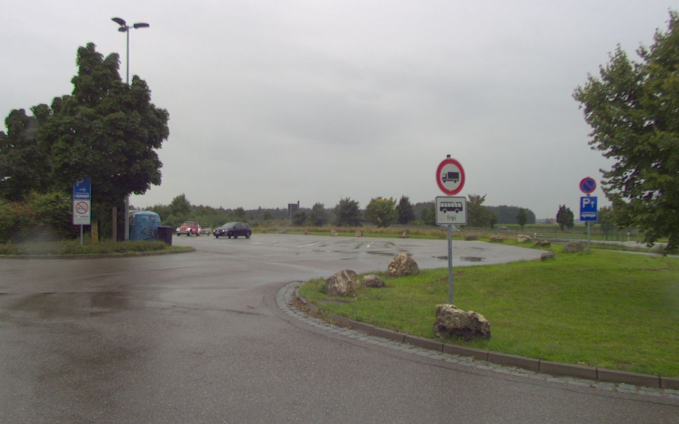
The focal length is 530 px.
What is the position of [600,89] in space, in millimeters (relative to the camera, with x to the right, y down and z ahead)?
(5510, -2550, 11887)

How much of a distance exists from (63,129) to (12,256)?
4.83 metres

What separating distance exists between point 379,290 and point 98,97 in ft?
47.1

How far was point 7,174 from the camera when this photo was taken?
25.6m

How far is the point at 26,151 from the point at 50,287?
19.1 metres

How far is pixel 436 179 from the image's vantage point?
8.41m

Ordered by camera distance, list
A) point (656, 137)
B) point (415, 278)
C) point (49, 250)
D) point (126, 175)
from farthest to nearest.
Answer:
point (126, 175) → point (49, 250) → point (415, 278) → point (656, 137)

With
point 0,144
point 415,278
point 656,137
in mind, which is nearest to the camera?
point 656,137

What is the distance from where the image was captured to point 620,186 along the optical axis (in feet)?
36.6

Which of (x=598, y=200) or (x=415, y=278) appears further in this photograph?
(x=598, y=200)

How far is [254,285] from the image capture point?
11.2m

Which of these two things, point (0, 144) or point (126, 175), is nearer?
point (126, 175)

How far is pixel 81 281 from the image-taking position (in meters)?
11.7

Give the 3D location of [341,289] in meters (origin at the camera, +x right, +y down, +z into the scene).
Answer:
(0.00, 1.39, 9.70)

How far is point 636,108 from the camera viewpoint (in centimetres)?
1131

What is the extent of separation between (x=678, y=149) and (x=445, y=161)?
5014mm

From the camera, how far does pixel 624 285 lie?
12.5 metres

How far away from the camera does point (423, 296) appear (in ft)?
33.3

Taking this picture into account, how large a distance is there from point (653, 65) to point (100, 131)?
1629 centimetres

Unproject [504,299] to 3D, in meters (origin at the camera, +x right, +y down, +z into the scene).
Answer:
(3.03, 1.59, 10.20)

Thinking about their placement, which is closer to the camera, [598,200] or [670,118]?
[670,118]

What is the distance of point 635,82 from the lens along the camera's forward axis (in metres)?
11.3

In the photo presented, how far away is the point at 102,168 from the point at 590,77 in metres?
15.5
